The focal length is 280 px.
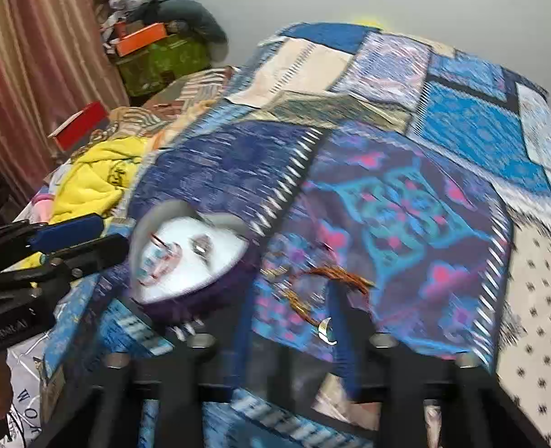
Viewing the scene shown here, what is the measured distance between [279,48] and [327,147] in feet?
1.48

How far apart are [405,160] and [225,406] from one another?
0.26 meters

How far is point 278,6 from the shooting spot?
118.1cm

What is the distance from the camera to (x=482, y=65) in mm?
468

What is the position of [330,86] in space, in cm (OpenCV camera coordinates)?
(10.5, -26.9, 49.3)

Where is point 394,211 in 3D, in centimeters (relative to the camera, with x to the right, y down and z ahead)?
(9.7, -1.0, 21.3)

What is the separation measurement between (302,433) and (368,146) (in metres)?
0.25

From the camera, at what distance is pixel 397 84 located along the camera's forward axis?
480 millimetres

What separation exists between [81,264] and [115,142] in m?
0.49

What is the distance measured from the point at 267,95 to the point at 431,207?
15.57 inches

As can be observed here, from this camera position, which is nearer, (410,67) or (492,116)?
(492,116)

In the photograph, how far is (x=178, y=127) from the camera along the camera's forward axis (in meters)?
0.55

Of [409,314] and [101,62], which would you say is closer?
[409,314]

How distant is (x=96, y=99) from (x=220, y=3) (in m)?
0.99

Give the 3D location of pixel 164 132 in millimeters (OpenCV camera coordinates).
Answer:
(-231, -188, 528)

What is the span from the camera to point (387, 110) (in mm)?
398

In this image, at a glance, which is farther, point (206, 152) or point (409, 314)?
point (206, 152)

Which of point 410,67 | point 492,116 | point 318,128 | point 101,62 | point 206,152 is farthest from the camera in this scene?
point 101,62

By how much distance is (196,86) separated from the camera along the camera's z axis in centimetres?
98.9

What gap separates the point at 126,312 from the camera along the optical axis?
19.5 cm

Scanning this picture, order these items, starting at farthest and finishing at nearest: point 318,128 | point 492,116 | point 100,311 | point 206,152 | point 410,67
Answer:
point 410,67 → point 492,116 → point 206,152 → point 318,128 → point 100,311

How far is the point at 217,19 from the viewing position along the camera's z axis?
1.38 meters

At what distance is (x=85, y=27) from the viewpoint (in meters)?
1.15
